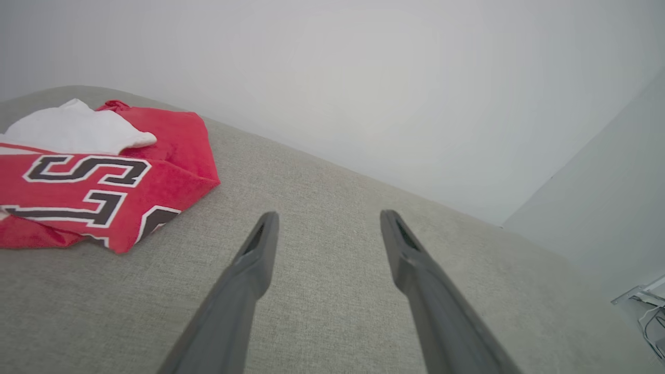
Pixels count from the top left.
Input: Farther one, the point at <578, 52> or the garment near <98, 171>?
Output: point at <578, 52>
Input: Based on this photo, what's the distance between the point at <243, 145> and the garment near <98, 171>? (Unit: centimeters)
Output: 20.4
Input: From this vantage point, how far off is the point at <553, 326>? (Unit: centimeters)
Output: 31.3
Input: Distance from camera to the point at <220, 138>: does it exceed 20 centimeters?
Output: yep
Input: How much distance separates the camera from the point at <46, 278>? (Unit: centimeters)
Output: 16.0
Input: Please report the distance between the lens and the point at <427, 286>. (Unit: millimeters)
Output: 70
